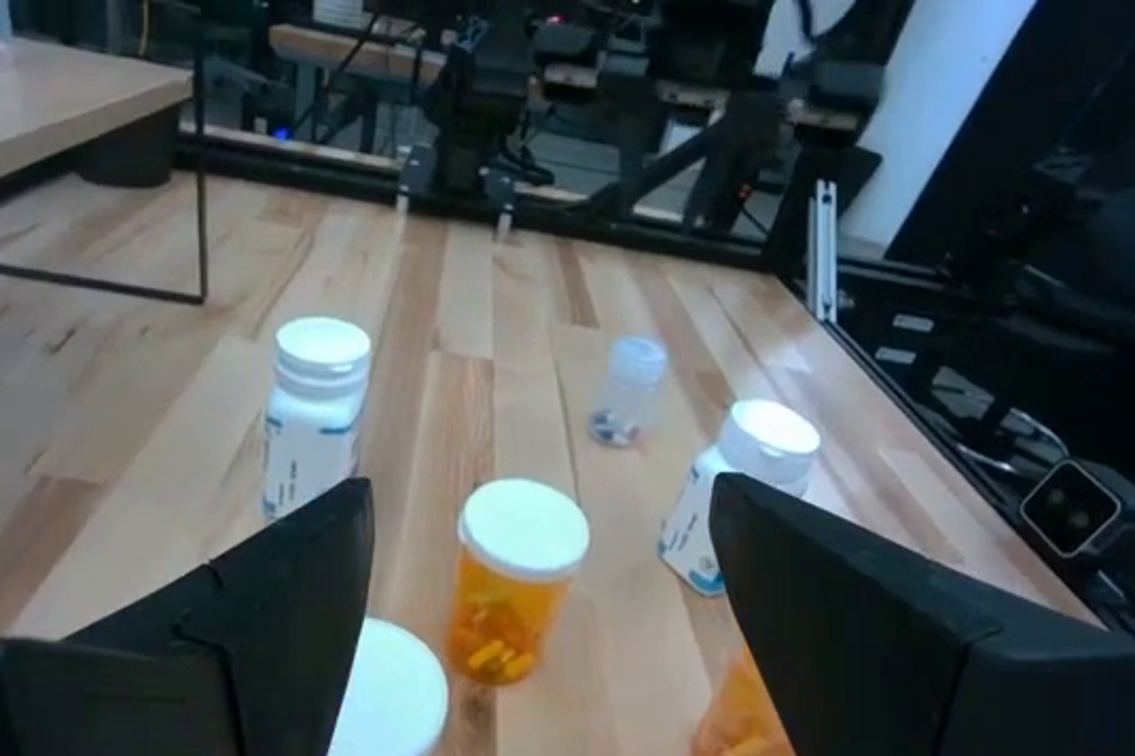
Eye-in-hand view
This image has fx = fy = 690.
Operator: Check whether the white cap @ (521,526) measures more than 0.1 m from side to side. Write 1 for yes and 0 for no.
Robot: 0
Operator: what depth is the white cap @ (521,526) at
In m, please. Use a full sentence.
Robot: The white cap @ (521,526) sits 0.233 m from the camera.
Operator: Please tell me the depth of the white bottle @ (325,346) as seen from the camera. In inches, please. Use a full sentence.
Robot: The distance between the lens and the white bottle @ (325,346) is 11.0 in.
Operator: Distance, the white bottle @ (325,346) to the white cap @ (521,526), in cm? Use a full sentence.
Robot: Taking depth into account, the white bottle @ (325,346) and the white cap @ (521,526) are 11.0 cm apart.
